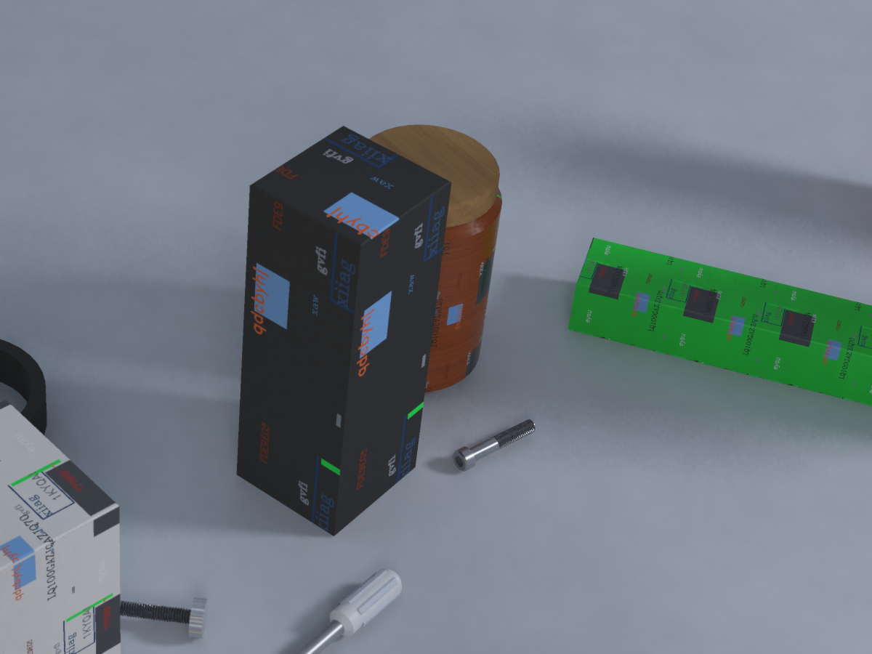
Need depth of the box near (x=338, y=325) from the camera. I need it in centimetres. Leave out the unit.
=> 92.6
please estimate depth for the bolt near (x=171, y=614)
I need it in centimetres. Leave out the unit.
=> 94.6
How far is pixel (x=822, y=239) from where the picture was taken? I need it in centimetres. Leave out the unit.
=> 125.3
